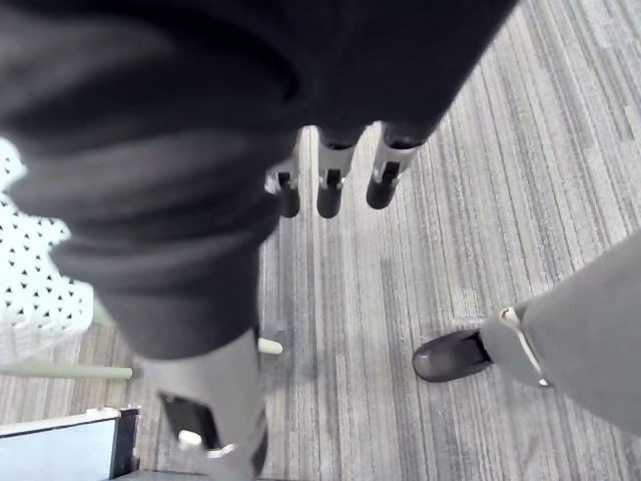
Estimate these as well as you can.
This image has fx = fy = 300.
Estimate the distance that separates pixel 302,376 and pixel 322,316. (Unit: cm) They're about 11.9 centimetres apart.
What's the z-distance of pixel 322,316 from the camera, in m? That's 0.608 metres.
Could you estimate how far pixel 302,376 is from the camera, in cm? The depth is 58.3 centimetres.
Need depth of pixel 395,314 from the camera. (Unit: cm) It's roughly 56.6 centimetres from the lens.
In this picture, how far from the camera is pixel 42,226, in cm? 21.2 centimetres.
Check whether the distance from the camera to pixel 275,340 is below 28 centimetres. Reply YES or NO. NO.
